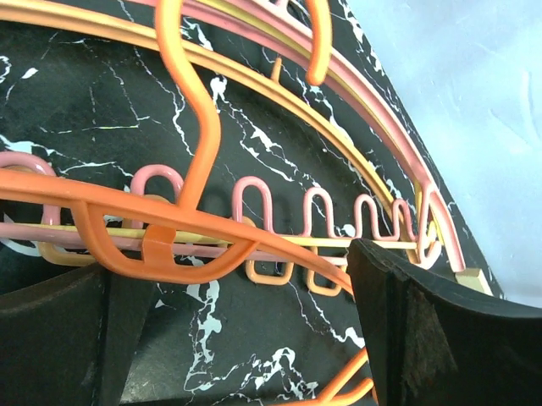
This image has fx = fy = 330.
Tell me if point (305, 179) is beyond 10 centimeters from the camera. Yes.
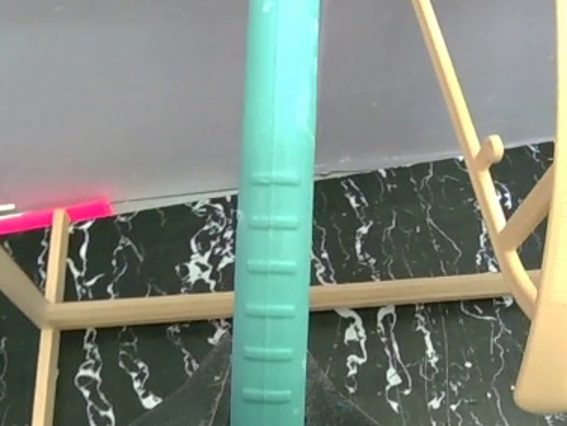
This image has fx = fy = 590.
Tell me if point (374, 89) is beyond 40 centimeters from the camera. Yes.
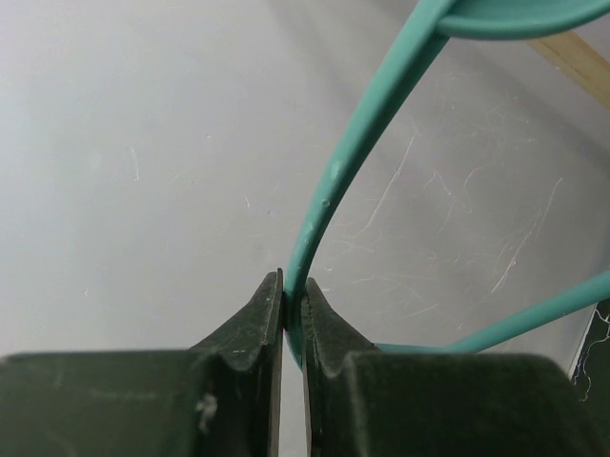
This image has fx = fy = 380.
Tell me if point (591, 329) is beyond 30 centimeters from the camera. Yes.
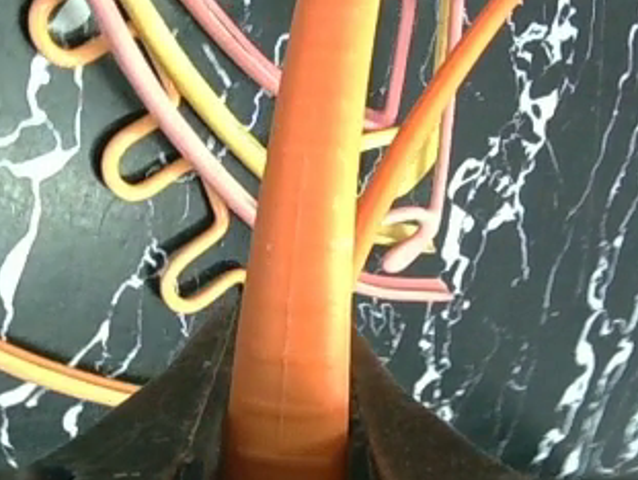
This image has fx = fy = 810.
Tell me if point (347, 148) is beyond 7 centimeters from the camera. Yes.
